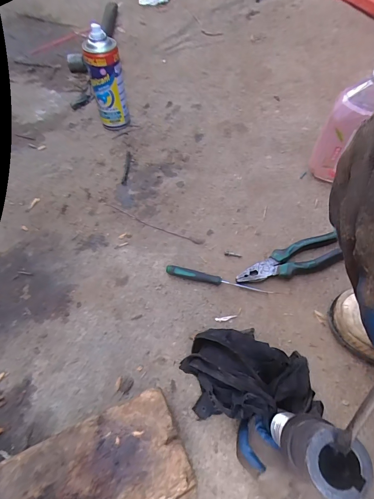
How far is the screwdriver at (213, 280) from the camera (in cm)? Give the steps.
Edge pixels: (165, 268), (268, 294)
True span across the view ≈ 17.0 cm
Apparent span = √((268 - 165)² + (294 - 268)²) = 106 px
Focal length ≈ 300 px
Distance from the camera = focal length × true span / apparent span = 300 × 17.0 / 106 = 48.1 cm
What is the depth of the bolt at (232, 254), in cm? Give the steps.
Edge pixels: (224, 253), (242, 256)
True span across the view ≈ 3.1 cm
Apparent span = √((242 - 224)² + (256 - 253)²) = 18 px
Distance from the camera = focal length × true span / apparent span = 300 × 3.1 / 18 = 51.7 cm
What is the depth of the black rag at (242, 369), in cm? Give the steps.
Edge pixels: (178, 367), (309, 370)
True span across the view ≈ 16.3 cm
Apparent span = √((309 - 178)² + (370 - 367)²) = 131 px
Distance from the camera = focal length × true span / apparent span = 300 × 16.3 / 131 = 37.3 cm
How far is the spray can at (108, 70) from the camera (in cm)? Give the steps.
Edge pixels: (92, 23), (122, 128)
True span across the view ≈ 23.0 cm
Apparent span = √((122 - 92)² + (128 - 23)²) = 109 px
Distance from the camera = focal length × true span / apparent span = 300 × 23.0 / 109 = 63.3 cm
